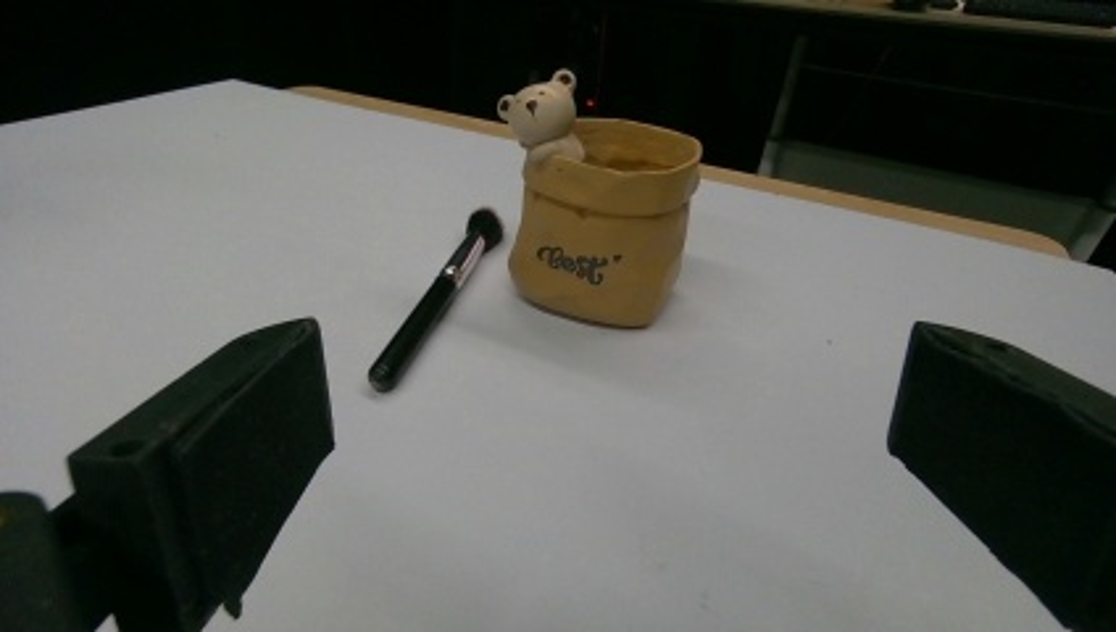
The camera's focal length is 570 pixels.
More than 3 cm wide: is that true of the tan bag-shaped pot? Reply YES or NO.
YES

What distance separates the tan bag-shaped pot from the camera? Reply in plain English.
Roughly 24.7 cm.

